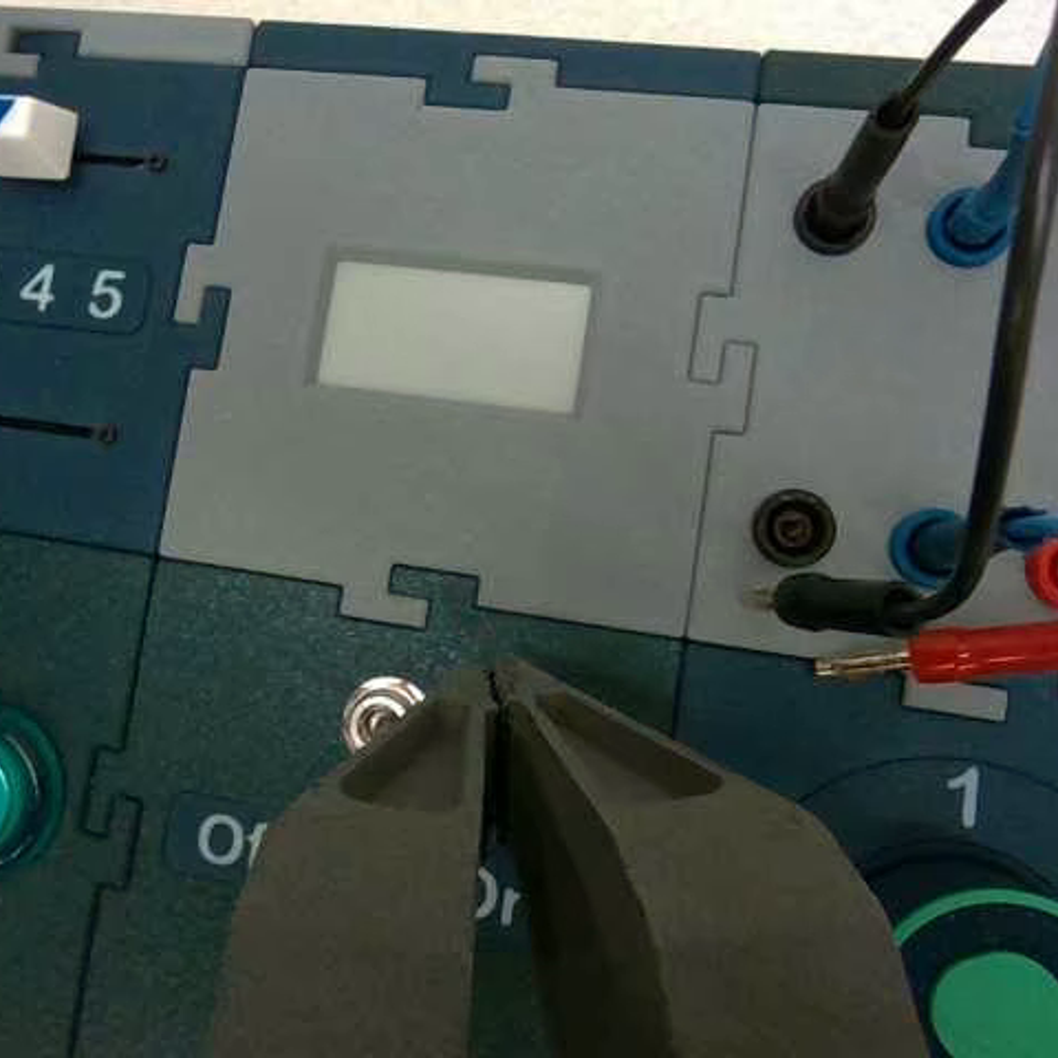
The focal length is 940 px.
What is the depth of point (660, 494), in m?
0.167
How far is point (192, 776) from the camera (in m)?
0.174
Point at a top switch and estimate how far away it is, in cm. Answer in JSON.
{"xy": [18, 131], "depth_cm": 17.5}
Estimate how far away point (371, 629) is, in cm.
17.2
